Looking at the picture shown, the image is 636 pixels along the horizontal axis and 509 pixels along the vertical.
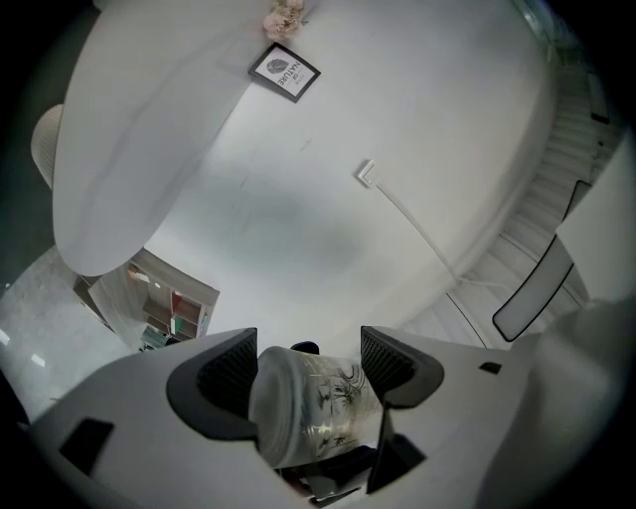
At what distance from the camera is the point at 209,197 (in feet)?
0.827

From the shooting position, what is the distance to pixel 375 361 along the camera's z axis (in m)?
0.073

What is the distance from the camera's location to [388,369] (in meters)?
0.061
